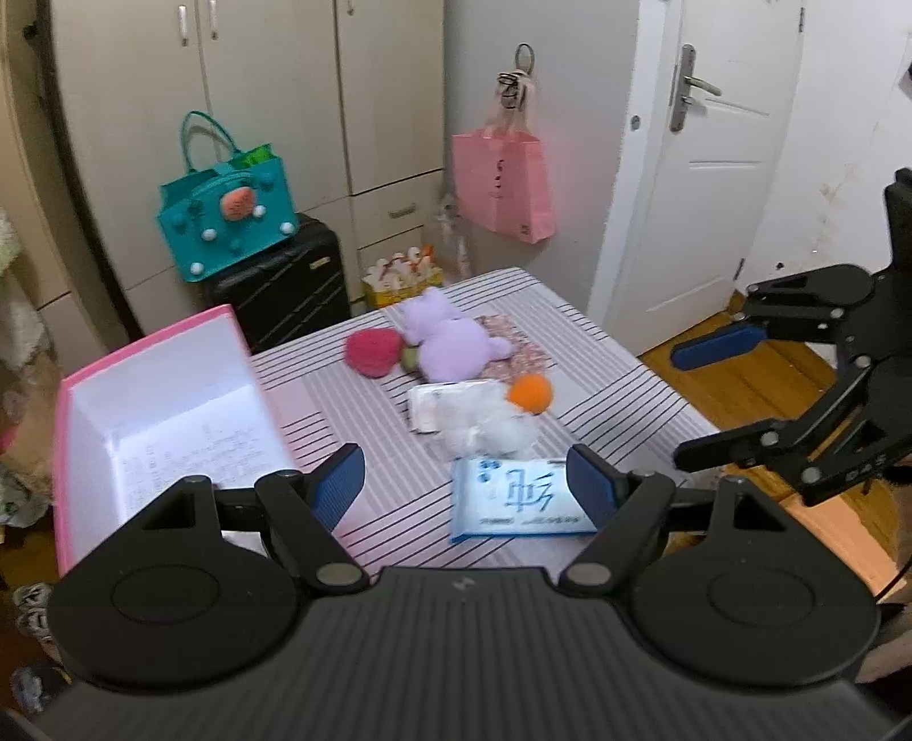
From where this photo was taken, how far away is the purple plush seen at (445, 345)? 41.3 cm
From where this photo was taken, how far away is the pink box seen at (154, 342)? 33.4 cm
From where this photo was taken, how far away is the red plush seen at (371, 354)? 43.9 cm
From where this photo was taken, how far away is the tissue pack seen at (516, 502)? 33.2 cm
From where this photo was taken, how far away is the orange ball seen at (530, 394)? 39.8 cm
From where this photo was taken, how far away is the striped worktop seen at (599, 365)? 47.9 cm
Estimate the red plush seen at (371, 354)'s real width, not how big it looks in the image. 6.3 cm
